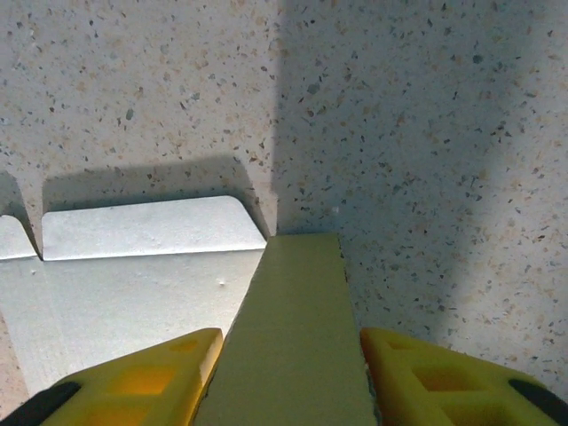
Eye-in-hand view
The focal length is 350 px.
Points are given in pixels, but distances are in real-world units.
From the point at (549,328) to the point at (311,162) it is 12.8 centimetres.
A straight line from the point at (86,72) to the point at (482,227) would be 18.9 centimetres long.
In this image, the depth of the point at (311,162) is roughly 15.1 centimetres.
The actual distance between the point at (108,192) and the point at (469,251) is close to 17.2 centimetres.
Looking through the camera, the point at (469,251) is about 14.9 centimetres away.
